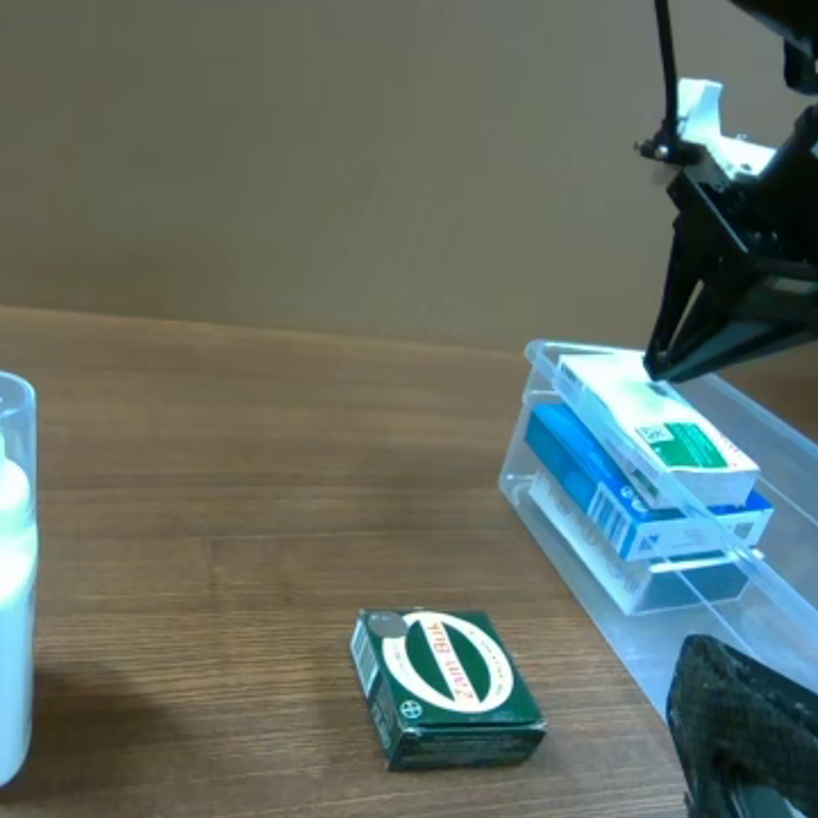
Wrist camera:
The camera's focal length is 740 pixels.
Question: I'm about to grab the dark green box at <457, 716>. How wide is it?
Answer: approximately 2.6 inches

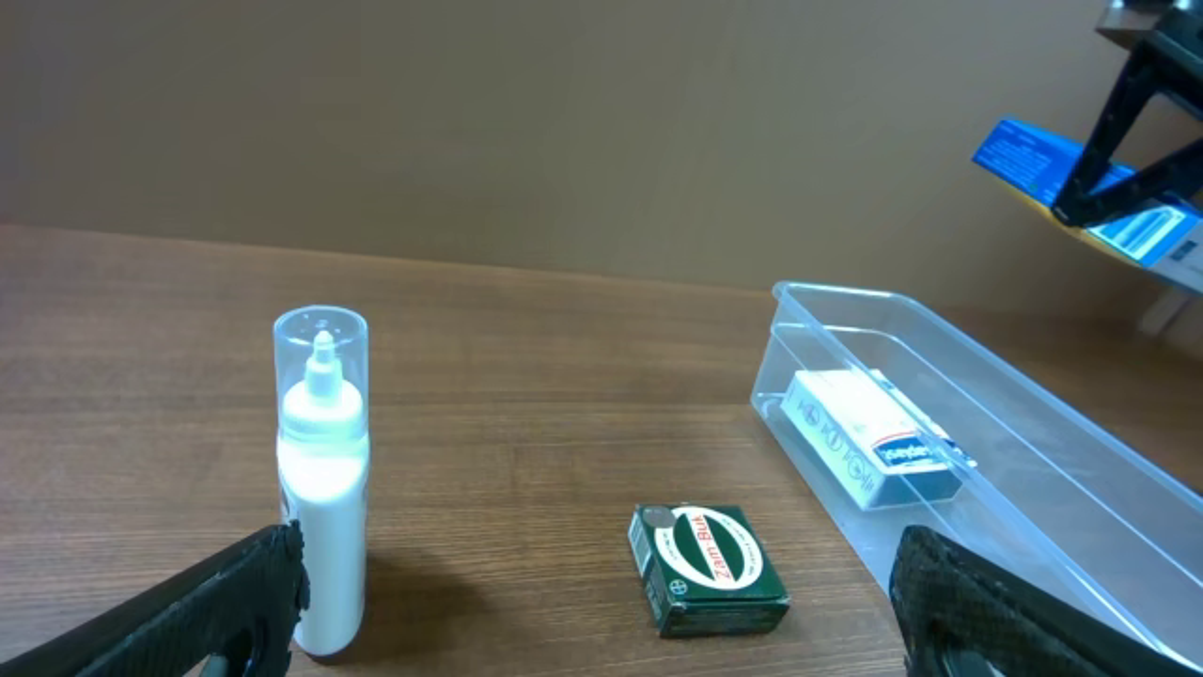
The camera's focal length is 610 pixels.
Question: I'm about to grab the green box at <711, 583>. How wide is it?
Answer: approximately 2.6 inches

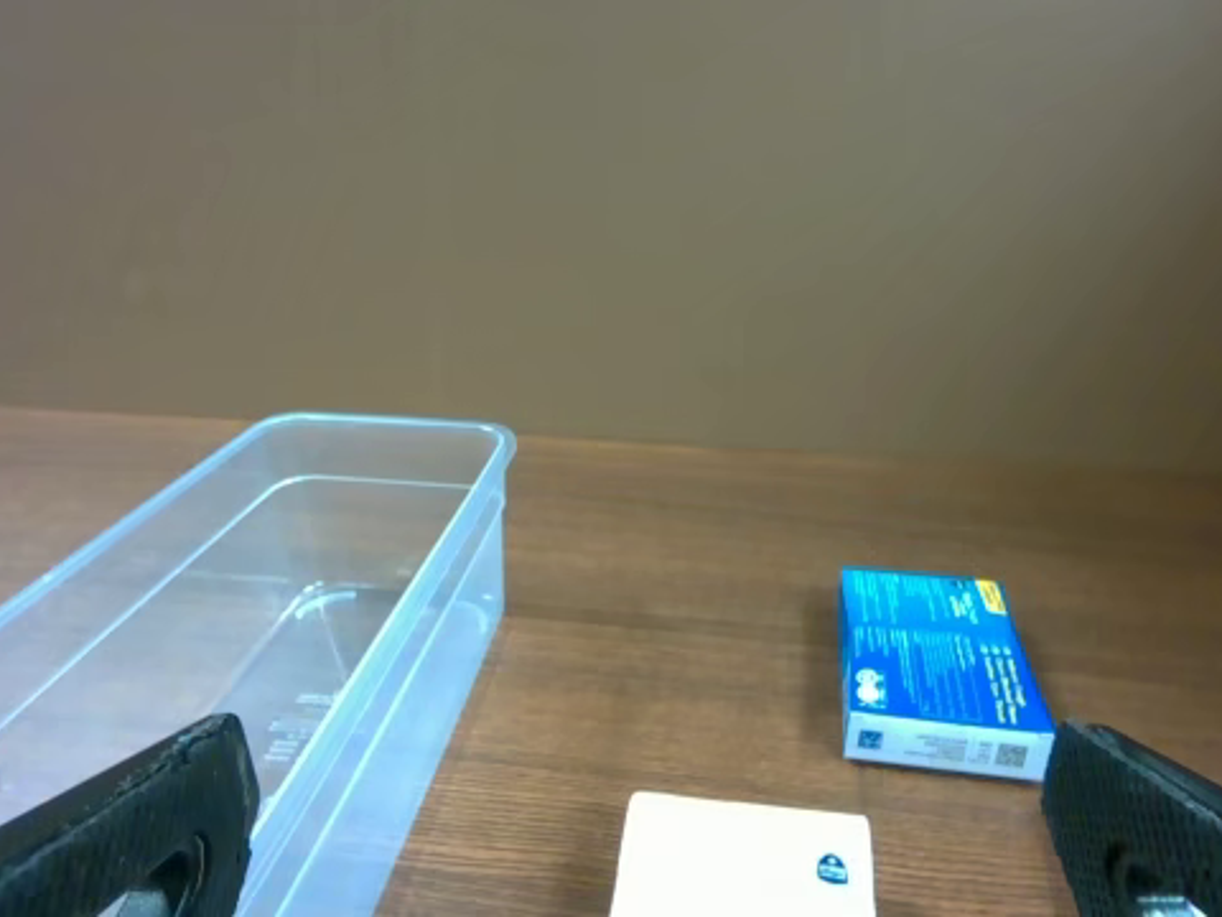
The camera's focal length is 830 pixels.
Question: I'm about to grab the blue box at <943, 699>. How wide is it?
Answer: approximately 3.2 inches

